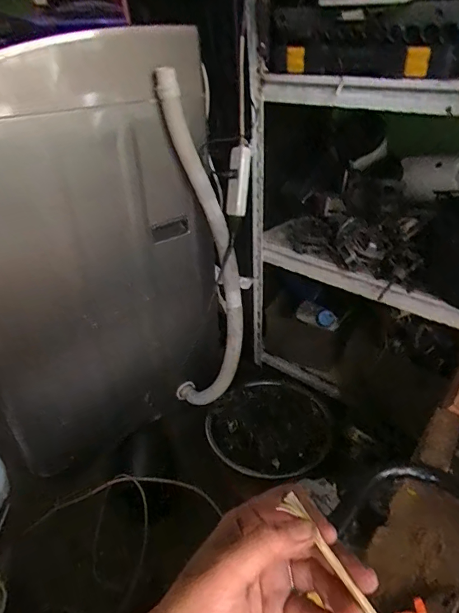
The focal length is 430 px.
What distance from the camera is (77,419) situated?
1075 mm

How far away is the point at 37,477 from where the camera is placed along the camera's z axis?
3.458ft

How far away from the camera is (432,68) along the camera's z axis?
692 mm

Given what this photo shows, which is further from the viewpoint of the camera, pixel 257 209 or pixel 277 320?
pixel 277 320

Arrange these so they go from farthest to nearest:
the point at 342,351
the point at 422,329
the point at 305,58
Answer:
the point at 342,351
the point at 422,329
the point at 305,58

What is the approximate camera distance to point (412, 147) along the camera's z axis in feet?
3.534

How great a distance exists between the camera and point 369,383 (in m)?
1.090

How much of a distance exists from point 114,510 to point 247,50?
0.948 m

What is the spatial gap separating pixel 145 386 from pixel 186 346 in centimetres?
14.7

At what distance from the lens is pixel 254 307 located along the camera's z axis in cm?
121.3

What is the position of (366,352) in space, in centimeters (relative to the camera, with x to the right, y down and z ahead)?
(35.0, 11.7, 108.6)

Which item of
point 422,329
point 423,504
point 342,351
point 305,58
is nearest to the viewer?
point 423,504

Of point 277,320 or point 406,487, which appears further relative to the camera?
point 277,320

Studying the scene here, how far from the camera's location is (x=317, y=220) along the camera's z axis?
1060mm

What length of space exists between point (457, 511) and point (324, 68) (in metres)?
0.776

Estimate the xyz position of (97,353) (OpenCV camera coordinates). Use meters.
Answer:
(-0.323, 0.115, 1.046)

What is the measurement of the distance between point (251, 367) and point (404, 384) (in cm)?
44.4

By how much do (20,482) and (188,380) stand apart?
18.74 inches

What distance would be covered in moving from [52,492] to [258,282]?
0.742 meters

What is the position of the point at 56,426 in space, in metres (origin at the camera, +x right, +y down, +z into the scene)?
(-0.432, 0.300, 1.067)

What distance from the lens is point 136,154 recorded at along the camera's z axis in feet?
2.983

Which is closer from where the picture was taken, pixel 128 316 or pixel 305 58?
pixel 305 58

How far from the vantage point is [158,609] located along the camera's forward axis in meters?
0.242
